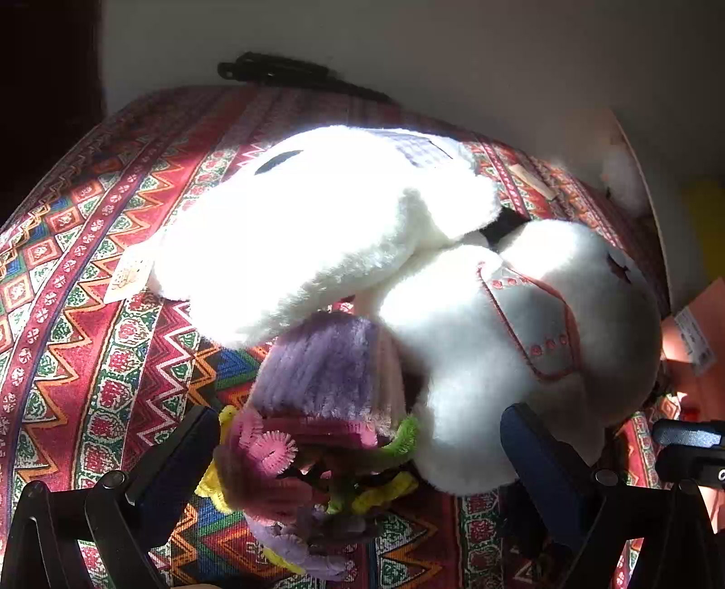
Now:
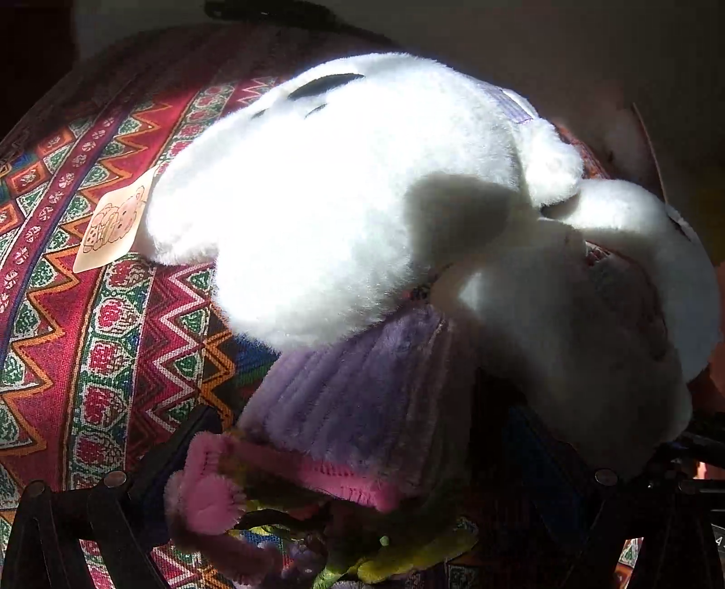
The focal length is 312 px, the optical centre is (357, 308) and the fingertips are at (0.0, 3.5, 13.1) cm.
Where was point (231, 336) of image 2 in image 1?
[216, 352]
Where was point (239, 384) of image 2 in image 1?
[217, 387]
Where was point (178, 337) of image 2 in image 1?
[176, 350]
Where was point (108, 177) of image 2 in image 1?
[131, 226]
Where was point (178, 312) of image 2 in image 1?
[178, 332]
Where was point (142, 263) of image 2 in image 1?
[154, 295]
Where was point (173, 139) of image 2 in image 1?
[183, 197]
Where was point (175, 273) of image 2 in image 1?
[177, 304]
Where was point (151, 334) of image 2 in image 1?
[156, 347]
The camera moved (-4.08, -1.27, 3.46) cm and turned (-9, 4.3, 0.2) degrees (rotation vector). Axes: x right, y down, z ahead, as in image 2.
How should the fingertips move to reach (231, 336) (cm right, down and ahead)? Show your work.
Match in image 1: (216, 352)
Lens distortion: too large to triangulate
Depth by eye ~ 13.1 cm
Right of the camera ~ -5.6 cm
Down from the camera ~ 1.3 cm
From the fingertips = (right, down, depth) - fingertips = (-5.6, 1.3, 13.1) - (0.0, 3.5, 13.1) = (-5.6, -2.2, 0.0) cm
Would closing now pinch that exact spot? no
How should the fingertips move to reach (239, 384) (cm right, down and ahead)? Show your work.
Match in image 1: (217, 387)
Lens distortion: too large to triangulate
Depth by eye ~ 12.3 cm
Right of the camera ~ -5.0 cm
Down from the camera ~ 3.3 cm
From the fingertips = (right, down, depth) - fingertips = (-5.0, 3.3, 12.3) - (0.0, 3.5, 13.1) = (-5.0, -0.2, -0.8) cm
Would closing now pinch that exact spot? no
